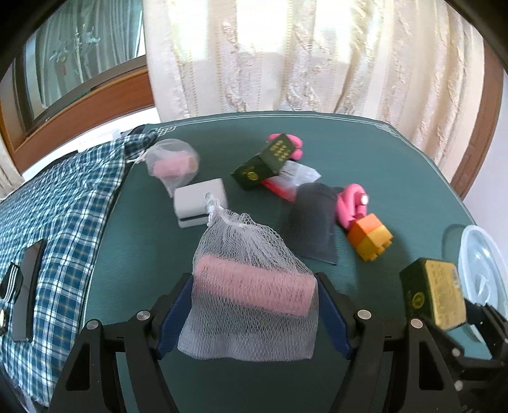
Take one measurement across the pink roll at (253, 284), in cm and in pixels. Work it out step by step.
Actual size ≈ 2.3 cm
Edges: (249, 305), (257, 267)
Size in pixels = √((257 − 249)² + (305 − 267)²) = 39 px
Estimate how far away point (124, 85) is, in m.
0.34
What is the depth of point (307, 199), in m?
0.20
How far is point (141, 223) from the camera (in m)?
0.24
